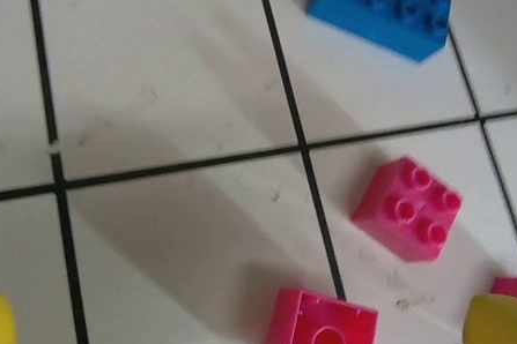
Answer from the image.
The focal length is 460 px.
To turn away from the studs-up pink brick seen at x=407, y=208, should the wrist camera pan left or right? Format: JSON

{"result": "left"}

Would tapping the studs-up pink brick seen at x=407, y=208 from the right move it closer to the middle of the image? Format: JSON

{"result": "yes"}

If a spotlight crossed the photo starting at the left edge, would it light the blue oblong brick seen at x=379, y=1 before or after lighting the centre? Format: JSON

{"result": "after"}

